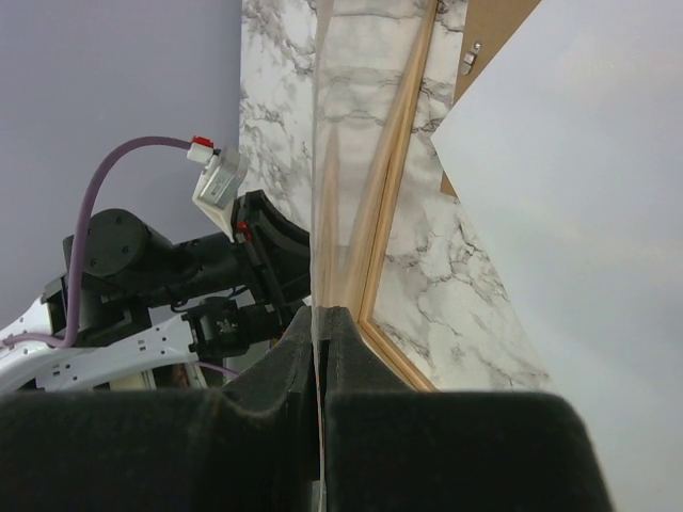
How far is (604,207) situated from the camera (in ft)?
0.764

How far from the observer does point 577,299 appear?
0.837 feet

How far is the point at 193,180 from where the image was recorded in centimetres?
80.0

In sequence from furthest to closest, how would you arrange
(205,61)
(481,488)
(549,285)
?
(205,61), (549,285), (481,488)

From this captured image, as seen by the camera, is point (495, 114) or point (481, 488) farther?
point (495, 114)

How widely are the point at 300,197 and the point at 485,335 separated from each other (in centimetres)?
32.8

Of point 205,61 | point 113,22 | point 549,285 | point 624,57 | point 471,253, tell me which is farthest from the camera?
point 205,61

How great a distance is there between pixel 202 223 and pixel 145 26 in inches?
14.24

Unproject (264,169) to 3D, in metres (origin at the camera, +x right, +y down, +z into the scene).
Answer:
(-0.127, -0.141, 0.662)

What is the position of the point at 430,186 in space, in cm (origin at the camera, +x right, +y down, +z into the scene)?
(7.2, -6.0, 35.0)

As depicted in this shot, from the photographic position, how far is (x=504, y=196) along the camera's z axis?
28.9 cm

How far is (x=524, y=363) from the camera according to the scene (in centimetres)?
29.8

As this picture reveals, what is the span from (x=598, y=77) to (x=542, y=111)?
3.5cm

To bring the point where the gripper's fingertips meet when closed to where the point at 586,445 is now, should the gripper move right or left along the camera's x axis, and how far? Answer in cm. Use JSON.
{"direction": "right", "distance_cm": 2.5}

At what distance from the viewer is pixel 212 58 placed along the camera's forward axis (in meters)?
0.702

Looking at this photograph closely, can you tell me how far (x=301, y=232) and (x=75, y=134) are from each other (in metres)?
0.481

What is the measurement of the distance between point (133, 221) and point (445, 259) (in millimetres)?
255

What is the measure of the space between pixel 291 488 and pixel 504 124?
0.898 ft

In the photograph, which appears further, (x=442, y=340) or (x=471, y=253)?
(x=442, y=340)

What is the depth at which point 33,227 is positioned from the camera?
696 mm

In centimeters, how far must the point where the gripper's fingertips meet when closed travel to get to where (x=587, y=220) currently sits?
18.0

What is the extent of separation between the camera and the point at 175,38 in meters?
0.661

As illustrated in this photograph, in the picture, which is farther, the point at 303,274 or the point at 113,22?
the point at 113,22

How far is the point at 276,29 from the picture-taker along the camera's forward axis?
21.54 inches

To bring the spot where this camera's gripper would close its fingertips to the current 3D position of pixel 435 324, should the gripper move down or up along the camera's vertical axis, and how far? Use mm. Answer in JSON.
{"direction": "down", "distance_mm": 40}

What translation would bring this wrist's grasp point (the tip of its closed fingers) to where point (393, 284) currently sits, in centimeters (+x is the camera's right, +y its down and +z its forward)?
(5.5, 0.6, 26.9)

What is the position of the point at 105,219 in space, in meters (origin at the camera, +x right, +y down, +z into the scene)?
(-0.192, -0.031, 0.333)
